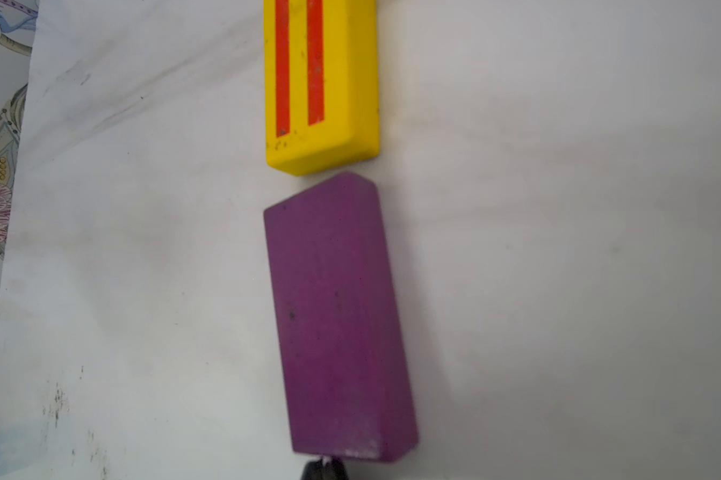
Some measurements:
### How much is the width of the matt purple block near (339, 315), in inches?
The real-world width of the matt purple block near (339, 315) is close to 1.1in.

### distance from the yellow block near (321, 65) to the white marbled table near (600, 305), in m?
The white marbled table near (600, 305) lies at a distance from the yellow block near (321, 65) of about 0.074m.

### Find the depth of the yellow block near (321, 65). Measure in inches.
From the viewpoint of this photo, the yellow block near (321, 65) is 3.3in away.

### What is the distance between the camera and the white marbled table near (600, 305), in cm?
From the lens, the white marbled table near (600, 305) is about 6.3cm away.

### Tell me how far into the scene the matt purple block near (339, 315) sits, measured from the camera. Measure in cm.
In camera coordinates, the matt purple block near (339, 315) has a depth of 7.8cm.

